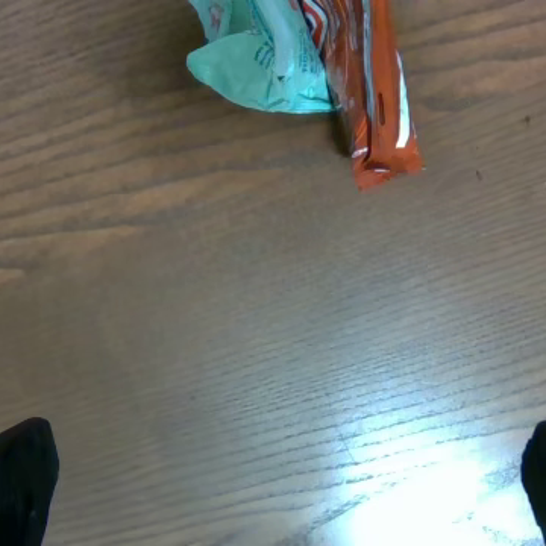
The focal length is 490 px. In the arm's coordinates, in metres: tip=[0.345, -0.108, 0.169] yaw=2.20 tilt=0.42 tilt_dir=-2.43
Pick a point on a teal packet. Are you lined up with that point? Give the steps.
Teal packet: at (257, 62)
Spot straight below the gripper: (294, 323)
Error right in the image: about -0.017 m
Error up in the image: about 0.124 m
Image right, in the arm's axes = (cos(yaw), sin(yaw)) = (cos(2.20), sin(2.20)) = (-0.589, 0.808)
Image up, in the arm's axes = (-sin(yaw), cos(yaw)) = (-0.808, -0.589)
Move = error right * image right + error up * image up = -0.017 * (-0.589, 0.808) + 0.124 * (-0.808, -0.589) = (-0.090, -0.087) m
Target = tip + move = (0.345, -0.108) + (-0.090, -0.087) = (0.255, -0.195) m
Length of the move = sqrt((-0.090)^2 + (-0.087)^2) = 0.125 m
Lined up (within 0.02 m)? 0.125 >= 0.02, so no
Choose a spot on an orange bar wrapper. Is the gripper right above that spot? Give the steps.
Orange bar wrapper: at (370, 111)
Spot straight below the gripper: (294, 323)
Error right in the image: about 0.036 m
Error up in the image: about 0.105 m
Image right, in the arm's axes = (cos(yaw), sin(yaw)) = (cos(2.20), sin(2.20)) = (-0.589, 0.808)
Image up, in the arm's axes = (-sin(yaw), cos(yaw)) = (-0.808, -0.589)
Move = error right * image right + error up * image up = 0.036 * (-0.589, 0.808) + 0.105 * (-0.808, -0.589) = (-0.106, -0.033) m
Target = tip + move = (0.345, -0.108) + (-0.106, -0.033) = (0.239, -0.141) m
Length of the move = sqrt((-0.106)^2 + (-0.033)^2) = 0.111 m
Lined up (within 0.02 m)? 0.111 >= 0.02, so no
